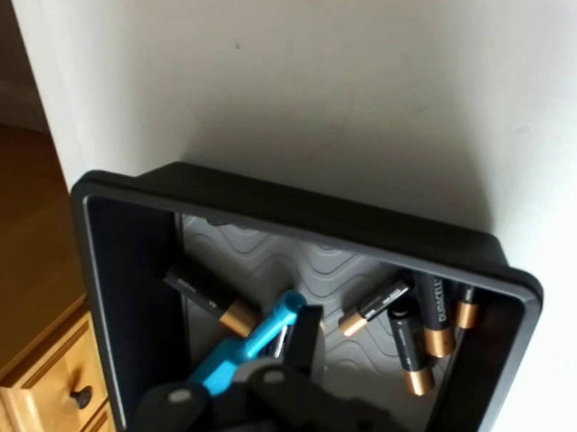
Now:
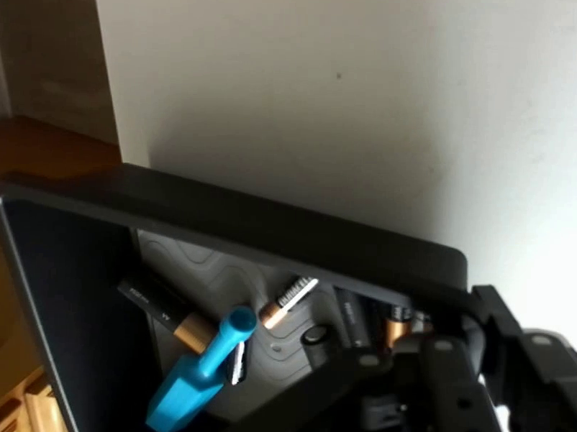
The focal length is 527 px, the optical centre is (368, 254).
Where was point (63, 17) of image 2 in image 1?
[3, 12]
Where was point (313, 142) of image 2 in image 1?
[227, 107]
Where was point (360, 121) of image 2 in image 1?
[265, 84]
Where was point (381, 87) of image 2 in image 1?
[280, 52]
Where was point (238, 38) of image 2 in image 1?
[146, 15]
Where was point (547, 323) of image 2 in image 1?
hidden
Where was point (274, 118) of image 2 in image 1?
[189, 87]
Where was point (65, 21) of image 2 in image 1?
[5, 16]
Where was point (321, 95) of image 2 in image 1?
[228, 63]
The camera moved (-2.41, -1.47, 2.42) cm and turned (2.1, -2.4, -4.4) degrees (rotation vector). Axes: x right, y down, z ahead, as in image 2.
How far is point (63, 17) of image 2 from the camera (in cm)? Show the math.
Match in image 1: (3, 12)
Lens distortion: small
Without the rotation = (3, 12) rotated by (-2.1, 2.4, 4.4) degrees = (58, 16)
Parallax in x = 58 − 63 = -5 px, too small to triangulate
Estimated depth ≈ 102.3 cm
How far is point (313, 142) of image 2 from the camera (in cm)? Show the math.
Match in image 1: (227, 107)
Lens distortion: small
Without the rotation = (227, 107) rotated by (-2.1, 2.4, 4.4) degrees = (262, 120)
Parallax in x = 262 − 313 = -51 px
Pixels from centre = 262 − 368 = -106 px
Depth = (focal length × move right − pixels from centre × move ahead) / parallax = (527 × (-2.41) − (-106) × 2.42) / (-51) = (-1270.07 − (-256.52)) / (-51) = -1013.55 / (-51) = 19.9 cm
